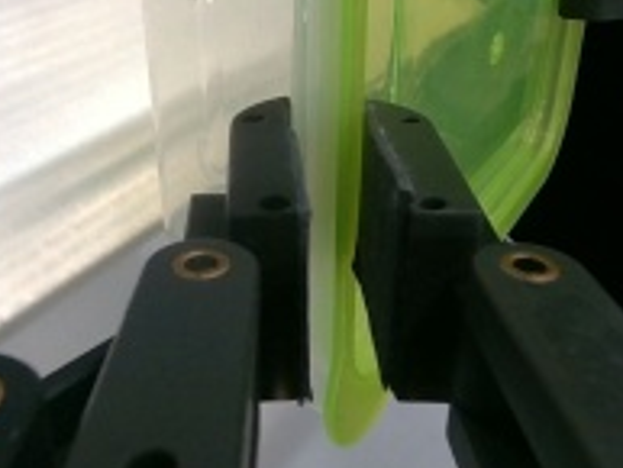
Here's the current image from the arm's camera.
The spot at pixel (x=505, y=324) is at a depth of 70 mm.
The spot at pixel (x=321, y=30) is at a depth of 103 mm.
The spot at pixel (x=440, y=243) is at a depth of 83 mm.
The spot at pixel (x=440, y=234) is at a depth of 82 mm.
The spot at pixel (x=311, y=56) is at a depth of 105 mm.
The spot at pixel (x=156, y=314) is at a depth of 67 mm.
